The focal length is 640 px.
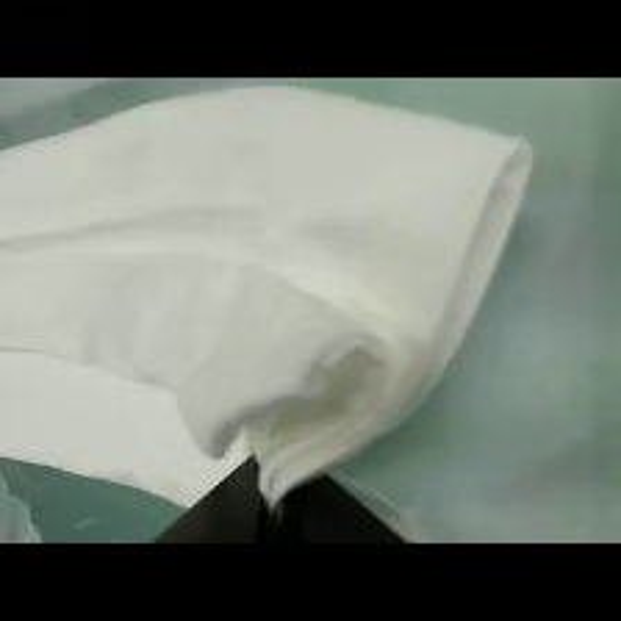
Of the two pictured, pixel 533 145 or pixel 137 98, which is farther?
pixel 137 98

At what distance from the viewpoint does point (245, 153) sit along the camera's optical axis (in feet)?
0.637

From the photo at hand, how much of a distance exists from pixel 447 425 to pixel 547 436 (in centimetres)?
2.9

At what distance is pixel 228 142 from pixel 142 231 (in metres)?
0.049

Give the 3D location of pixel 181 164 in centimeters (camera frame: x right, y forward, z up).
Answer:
(-2.9, 20.9, 5.9)

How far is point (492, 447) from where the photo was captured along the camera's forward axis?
19.1 cm

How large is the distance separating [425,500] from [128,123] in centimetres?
16.1

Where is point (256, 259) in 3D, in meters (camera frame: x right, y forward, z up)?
(-0.004, 0.204, 0.028)

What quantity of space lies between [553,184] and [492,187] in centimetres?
1.6

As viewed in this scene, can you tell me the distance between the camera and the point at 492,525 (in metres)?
0.202

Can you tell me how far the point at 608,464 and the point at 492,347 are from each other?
4.3 centimetres

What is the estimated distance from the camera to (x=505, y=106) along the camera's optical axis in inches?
5.44

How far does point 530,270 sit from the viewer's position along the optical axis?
6.26 inches

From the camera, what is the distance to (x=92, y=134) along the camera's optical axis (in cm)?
22.8

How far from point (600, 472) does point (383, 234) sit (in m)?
0.087

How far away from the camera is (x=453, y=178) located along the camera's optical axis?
16.1 cm

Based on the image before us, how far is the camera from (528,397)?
178 millimetres

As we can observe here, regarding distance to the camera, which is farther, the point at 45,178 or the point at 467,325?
the point at 45,178

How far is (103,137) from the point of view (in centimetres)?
22.5

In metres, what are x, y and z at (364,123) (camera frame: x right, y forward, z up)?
(0.025, 0.170, 0.059)

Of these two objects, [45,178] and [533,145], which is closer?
[533,145]
